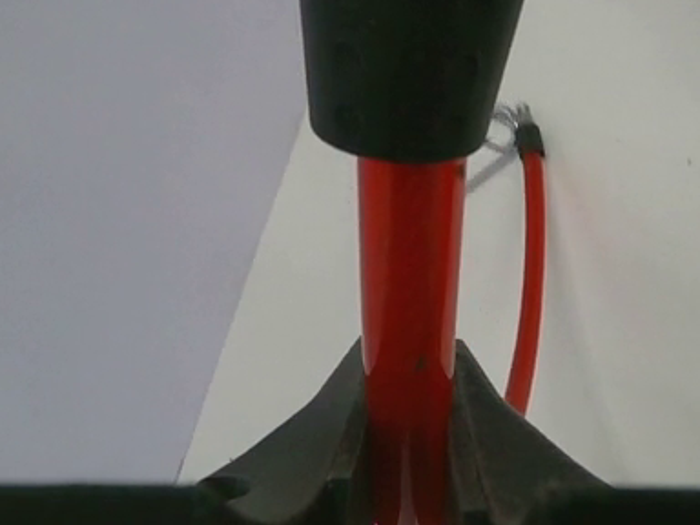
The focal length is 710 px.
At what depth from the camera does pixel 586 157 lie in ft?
1.484

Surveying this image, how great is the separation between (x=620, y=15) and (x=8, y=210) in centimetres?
49.2

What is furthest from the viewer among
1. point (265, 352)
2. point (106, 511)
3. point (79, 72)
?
point (265, 352)

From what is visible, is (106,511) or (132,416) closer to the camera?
(106,511)

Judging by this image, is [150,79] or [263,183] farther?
[263,183]

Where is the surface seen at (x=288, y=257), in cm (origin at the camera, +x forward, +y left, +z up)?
(70.3, 5.8, 0.4)

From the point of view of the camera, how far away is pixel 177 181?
0.673 m

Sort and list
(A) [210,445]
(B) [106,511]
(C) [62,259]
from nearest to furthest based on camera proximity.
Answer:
(B) [106,511], (C) [62,259], (A) [210,445]

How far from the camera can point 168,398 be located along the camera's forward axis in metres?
0.759

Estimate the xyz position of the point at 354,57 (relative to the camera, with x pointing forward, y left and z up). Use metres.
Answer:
(0.063, 0.000, 0.018)

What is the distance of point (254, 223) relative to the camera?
73.7 centimetres

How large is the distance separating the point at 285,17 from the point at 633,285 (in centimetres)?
42.1

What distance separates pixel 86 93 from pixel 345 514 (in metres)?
0.591

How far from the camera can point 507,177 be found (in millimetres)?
502

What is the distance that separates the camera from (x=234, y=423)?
736mm

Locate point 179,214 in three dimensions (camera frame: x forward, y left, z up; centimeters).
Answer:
(68.7, 15.8, 4.5)

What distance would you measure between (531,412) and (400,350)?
0.396 metres

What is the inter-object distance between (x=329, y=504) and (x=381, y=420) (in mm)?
35

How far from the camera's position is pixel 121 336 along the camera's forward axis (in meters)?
0.702

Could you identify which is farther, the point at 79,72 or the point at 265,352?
the point at 265,352

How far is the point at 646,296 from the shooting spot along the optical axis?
40.5 cm

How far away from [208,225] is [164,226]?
0.140 feet

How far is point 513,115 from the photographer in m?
0.503
